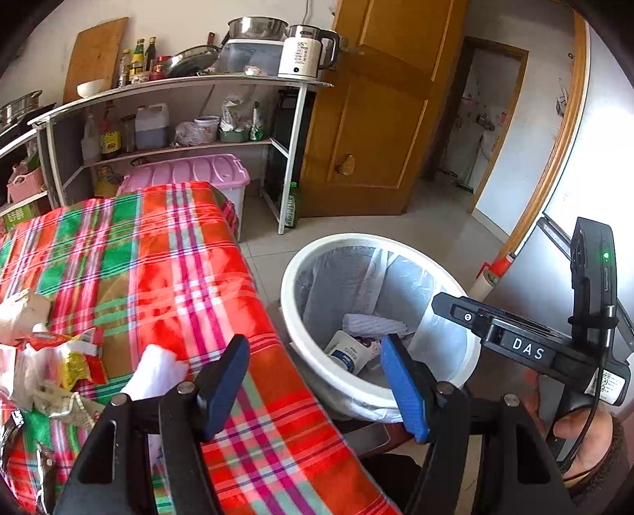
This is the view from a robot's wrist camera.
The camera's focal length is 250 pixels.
**Question:** distance camera the metal shelf at (177, 84)
A rough figure will do.
**Answer:** 610 mm

**Question:** distance camera the wooden door at (382, 110)
A rough figure will do.
**Answer:** 1068 mm

**Question:** distance camera the plaid tablecloth at (157, 271)
A rough figure will do.
**Answer:** 222 mm

**Question:** distance camera the cup at (348, 353)
A rough figure will do.
**Answer:** 301 mm

**Question:** distance camera pixel (416, 222)
A rough figure will do.
**Answer:** 1627 mm

